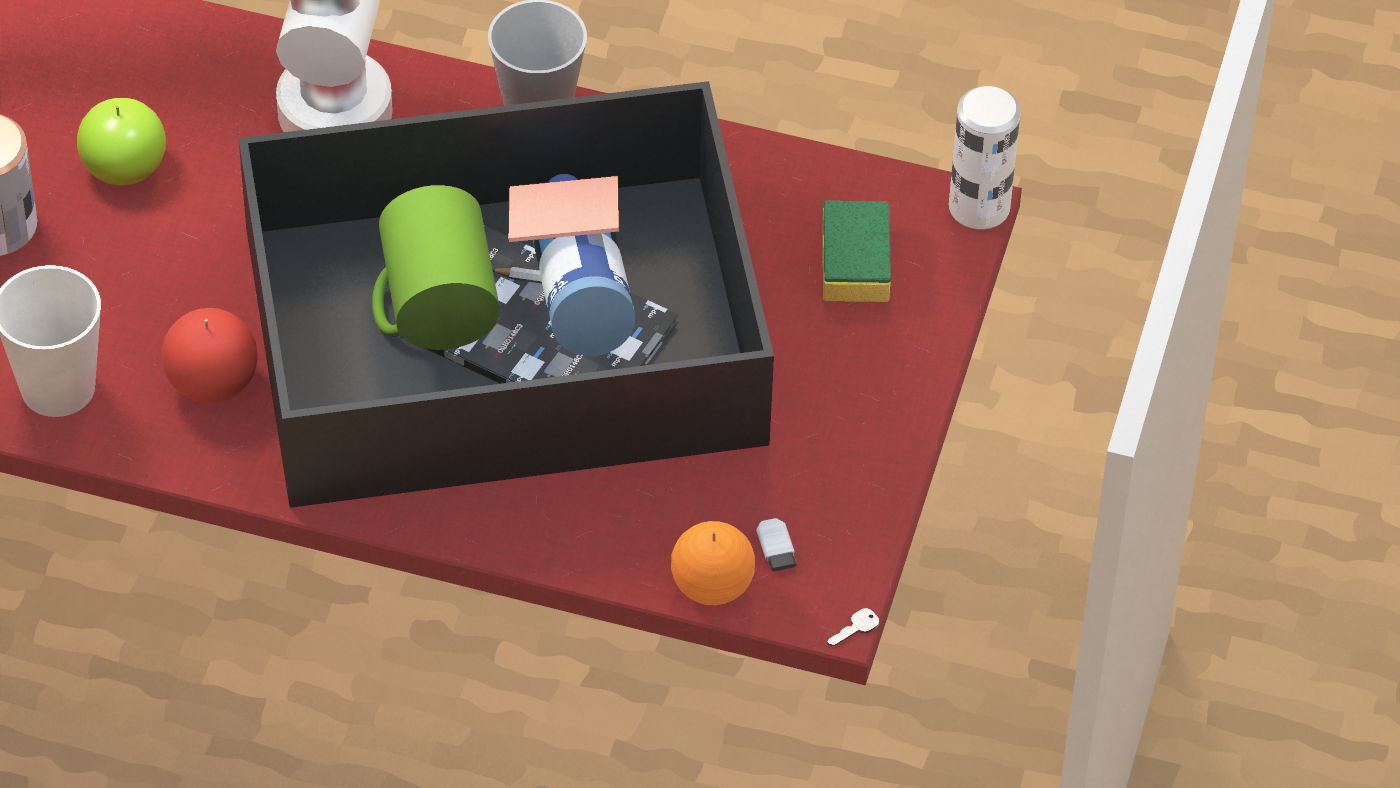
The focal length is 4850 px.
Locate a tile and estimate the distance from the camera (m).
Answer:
[563, 209], 4.036 m

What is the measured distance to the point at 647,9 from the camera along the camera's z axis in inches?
202.06

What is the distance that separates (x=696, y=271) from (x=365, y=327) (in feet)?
0.939

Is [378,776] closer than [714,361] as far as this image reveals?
No

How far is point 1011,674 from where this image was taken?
4618 millimetres

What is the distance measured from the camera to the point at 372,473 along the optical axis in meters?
3.951

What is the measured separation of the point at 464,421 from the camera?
3918 millimetres

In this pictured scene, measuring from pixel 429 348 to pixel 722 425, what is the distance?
0.851 feet

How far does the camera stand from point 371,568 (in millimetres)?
4680

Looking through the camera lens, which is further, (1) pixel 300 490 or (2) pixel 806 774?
(2) pixel 806 774

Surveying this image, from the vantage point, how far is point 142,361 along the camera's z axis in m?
4.058

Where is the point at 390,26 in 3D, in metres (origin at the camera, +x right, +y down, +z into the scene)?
(-0.326, -0.388, 5.111)

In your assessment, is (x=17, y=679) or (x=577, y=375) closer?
(x=577, y=375)

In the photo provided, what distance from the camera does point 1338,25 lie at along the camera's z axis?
5137 mm

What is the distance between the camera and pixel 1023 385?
4.832 metres

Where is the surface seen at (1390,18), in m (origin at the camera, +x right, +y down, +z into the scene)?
(0.733, -0.399, 5.145)

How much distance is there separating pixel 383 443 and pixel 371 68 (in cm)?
43.8

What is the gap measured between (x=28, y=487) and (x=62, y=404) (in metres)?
0.742
